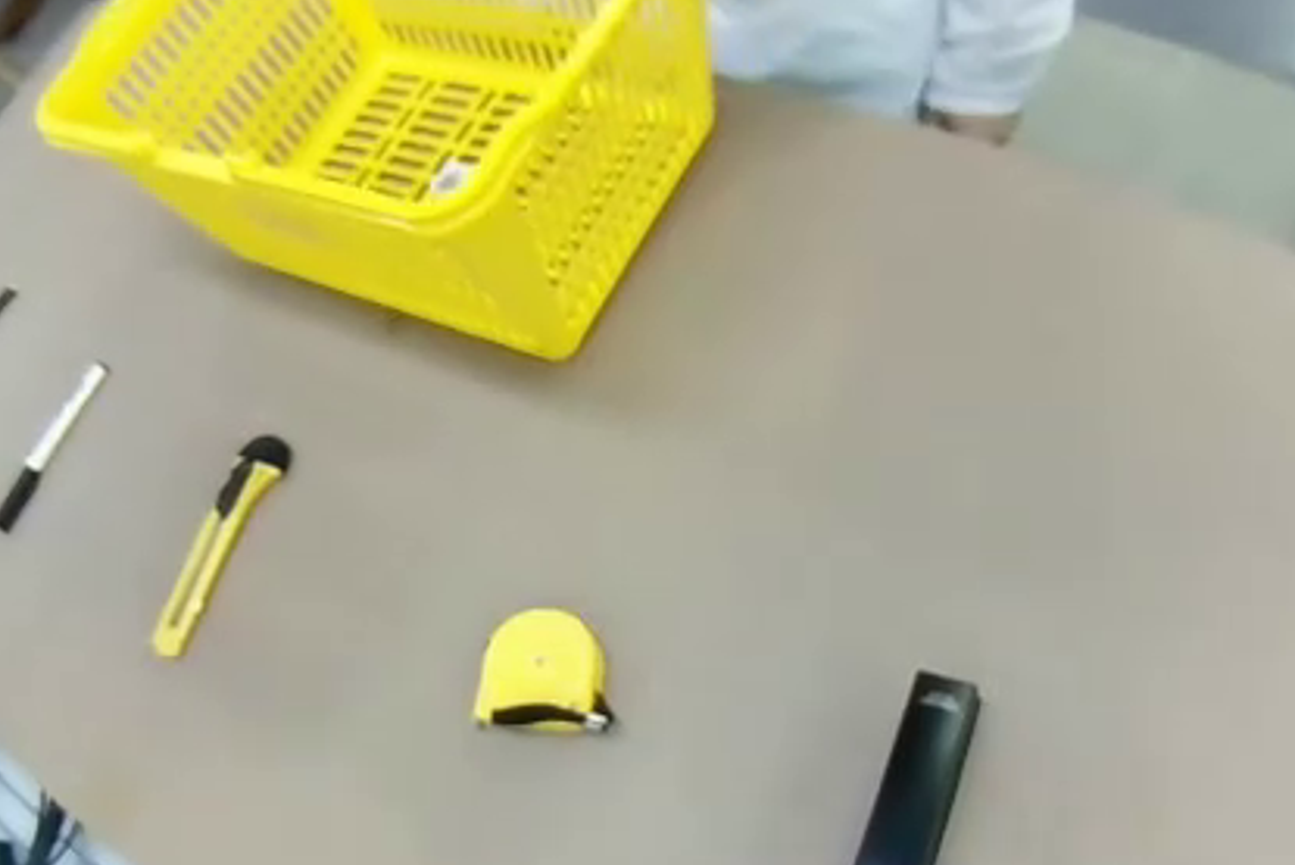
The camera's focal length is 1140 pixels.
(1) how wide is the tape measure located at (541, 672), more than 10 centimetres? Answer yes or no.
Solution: No
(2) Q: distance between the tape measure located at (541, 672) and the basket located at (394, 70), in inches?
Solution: The distance is about 18.7 inches.
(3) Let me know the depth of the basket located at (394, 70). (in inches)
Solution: The basket located at (394, 70) sits about 29.1 inches away.
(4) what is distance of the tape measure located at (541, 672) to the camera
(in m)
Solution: Estimated at 0.542 metres.
